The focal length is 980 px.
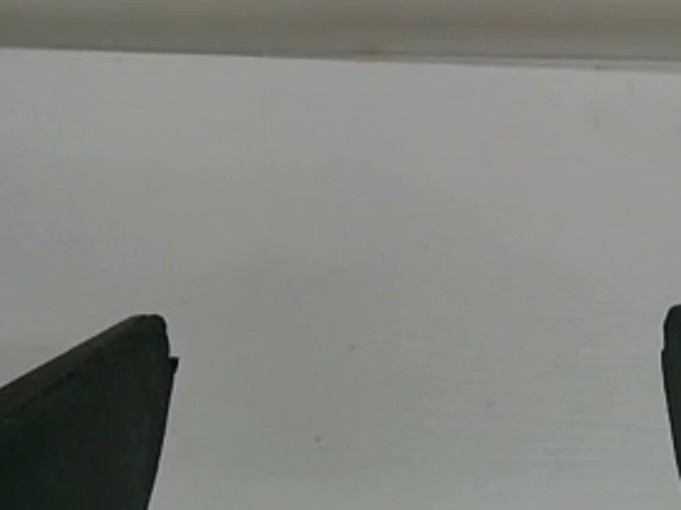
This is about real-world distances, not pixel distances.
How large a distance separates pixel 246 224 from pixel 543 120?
0.151 meters

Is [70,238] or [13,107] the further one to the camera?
[13,107]

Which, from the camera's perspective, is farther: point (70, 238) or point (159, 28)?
point (159, 28)

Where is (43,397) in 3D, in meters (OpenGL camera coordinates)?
(-0.032, -0.015, -0.111)

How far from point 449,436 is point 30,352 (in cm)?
17.7

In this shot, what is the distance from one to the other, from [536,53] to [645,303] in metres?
0.167

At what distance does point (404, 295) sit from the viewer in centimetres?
42.5

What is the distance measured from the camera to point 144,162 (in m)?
0.473

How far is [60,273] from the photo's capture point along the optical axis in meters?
0.444

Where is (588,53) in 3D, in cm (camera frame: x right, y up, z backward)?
(13.4, 11.0, -51.6)

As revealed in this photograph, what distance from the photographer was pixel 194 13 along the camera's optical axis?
20.20 inches

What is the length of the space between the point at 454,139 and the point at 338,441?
0.158 meters

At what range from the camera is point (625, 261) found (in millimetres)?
426

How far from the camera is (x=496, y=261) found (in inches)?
16.96

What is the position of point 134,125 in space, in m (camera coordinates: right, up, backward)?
(-0.098, 0.063, -0.484)

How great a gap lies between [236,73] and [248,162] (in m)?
0.056

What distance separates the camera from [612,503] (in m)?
0.372

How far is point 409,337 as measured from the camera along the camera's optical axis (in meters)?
0.415

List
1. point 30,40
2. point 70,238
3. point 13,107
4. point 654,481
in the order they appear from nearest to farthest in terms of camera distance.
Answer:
point 654,481 → point 70,238 → point 13,107 → point 30,40

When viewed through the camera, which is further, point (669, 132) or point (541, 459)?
point (669, 132)

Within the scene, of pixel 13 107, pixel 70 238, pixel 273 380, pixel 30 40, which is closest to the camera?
pixel 273 380

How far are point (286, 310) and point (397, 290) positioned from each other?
48 millimetres

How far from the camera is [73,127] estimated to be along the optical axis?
19.15 inches
